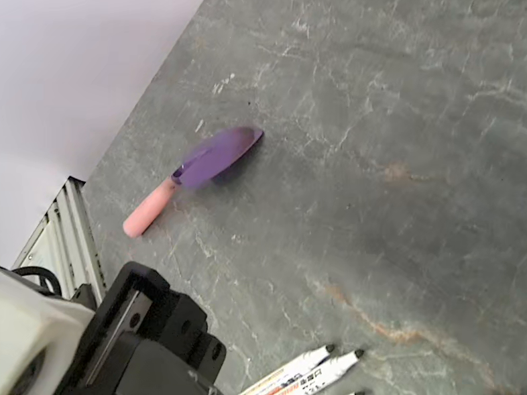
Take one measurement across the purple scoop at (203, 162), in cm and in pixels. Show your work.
Actual span ≈ 10.0 cm
Endpoints: (175, 182), (253, 128)
Apparent span = √((253 - 175)² + (182 - 128)²) = 95 px
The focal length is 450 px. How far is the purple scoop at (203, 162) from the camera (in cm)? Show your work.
Depth = focal length × actual span / apparent span = 450 × 10.0 / 95 = 47.4 cm
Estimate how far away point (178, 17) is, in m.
0.660
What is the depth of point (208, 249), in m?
0.471
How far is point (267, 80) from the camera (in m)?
0.488
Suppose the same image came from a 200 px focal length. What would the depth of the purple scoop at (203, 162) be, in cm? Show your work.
Depth = focal length × actual span / apparent span = 200 × 10.0 / 95 = 21.1 cm
